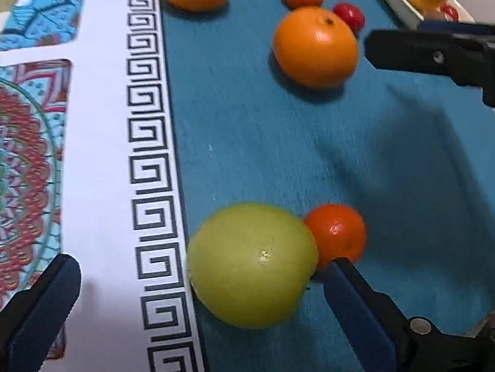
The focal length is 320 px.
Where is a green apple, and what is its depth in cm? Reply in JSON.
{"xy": [252, 265], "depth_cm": 11.0}
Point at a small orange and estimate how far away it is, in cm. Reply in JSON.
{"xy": [337, 237], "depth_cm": 13.7}
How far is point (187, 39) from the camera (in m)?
0.22
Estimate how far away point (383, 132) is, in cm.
20.9
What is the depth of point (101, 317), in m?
0.13
